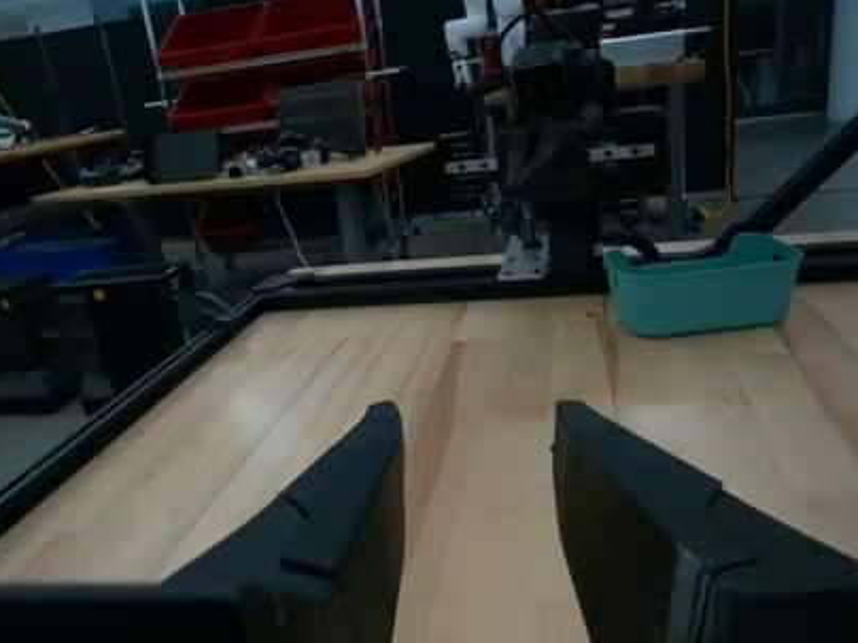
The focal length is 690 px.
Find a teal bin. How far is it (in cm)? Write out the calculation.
Pixel: (727, 291)
Edge pixels: (612, 295), (798, 275)
Size in the image = √((798 − 612)² + (295 − 275)²) = 187 px
True size ≈ 15.2 cm
Distance from the camera = focal length × true size / size in the image = 690 × 15.2 / 187 = 56.1 cm
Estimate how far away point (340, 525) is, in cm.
6.8
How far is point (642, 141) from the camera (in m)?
0.540
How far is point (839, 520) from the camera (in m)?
0.350
